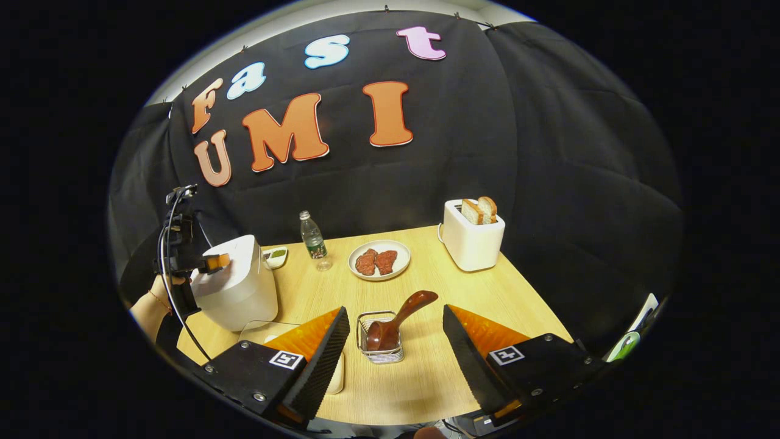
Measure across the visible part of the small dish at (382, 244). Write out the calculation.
Physical size: about 21.3 cm
Edge pixels: (349, 267), (410, 252)
Size in the image = sqrt((410 - 349)^2 + (267 - 252)^2) = 63 px
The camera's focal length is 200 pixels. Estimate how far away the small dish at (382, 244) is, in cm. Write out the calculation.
Distance from the camera = focal length * physical size / size in the image = 200 * 21.3 / 63 = 67.6 cm
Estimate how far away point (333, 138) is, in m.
0.66
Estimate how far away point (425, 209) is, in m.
0.82
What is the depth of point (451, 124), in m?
0.65
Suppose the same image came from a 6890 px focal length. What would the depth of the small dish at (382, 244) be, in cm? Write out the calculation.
Distance from the camera = focal length * physical size / size in the image = 6890 * 21.3 / 63 = 2329.5 cm
